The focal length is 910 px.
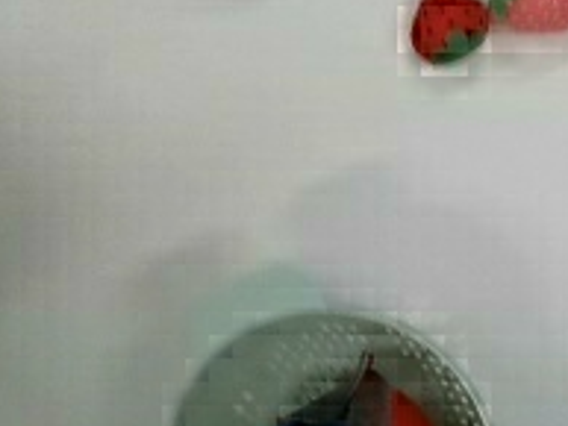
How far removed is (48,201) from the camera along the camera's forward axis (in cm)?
49.5

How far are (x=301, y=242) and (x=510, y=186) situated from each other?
11.4 cm

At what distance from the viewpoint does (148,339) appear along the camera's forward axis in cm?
49.2

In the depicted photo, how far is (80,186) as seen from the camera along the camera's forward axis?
49.4 cm

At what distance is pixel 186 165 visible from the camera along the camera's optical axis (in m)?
0.488

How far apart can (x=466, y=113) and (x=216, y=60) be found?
5.27 inches

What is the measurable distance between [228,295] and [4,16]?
0.184 meters

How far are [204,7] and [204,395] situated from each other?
20.2 cm

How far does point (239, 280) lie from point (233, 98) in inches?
3.77

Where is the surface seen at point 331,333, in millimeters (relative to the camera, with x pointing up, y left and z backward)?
(-62, -24, -469)

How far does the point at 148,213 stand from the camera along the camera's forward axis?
19.32 inches

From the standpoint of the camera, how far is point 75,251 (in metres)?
0.495

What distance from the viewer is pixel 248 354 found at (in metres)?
0.477

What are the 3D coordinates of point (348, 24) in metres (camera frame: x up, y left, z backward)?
(0.099, -0.034, -0.482)

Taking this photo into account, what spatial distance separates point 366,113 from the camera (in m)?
0.479

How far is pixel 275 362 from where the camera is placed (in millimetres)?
473

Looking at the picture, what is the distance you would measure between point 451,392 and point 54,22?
280mm

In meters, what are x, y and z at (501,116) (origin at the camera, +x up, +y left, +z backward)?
(0.051, -0.114, -0.468)
